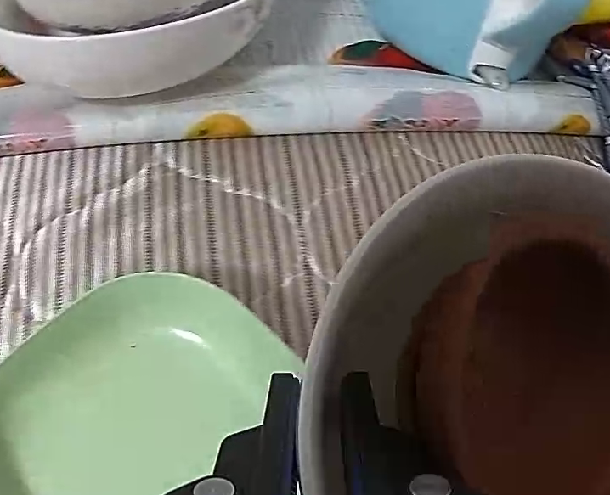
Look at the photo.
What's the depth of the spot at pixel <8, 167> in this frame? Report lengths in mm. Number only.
267
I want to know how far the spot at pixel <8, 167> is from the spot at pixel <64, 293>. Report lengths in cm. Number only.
9.3
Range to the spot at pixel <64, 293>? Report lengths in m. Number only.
0.238
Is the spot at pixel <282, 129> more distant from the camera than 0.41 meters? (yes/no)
no
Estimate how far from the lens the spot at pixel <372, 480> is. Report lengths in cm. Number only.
8.0
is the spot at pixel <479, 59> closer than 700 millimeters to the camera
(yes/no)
yes
